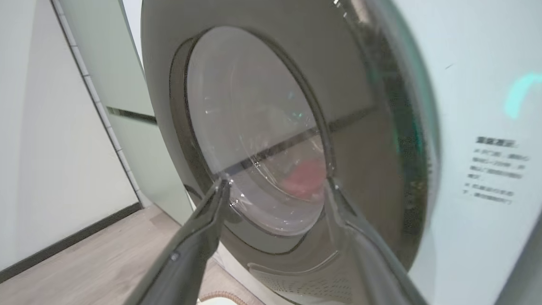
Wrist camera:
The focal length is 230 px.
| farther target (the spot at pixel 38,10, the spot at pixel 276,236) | the spot at pixel 38,10 |
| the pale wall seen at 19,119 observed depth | 77.0 centimeters |
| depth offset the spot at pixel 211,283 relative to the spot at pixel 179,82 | 29.6 centimeters |
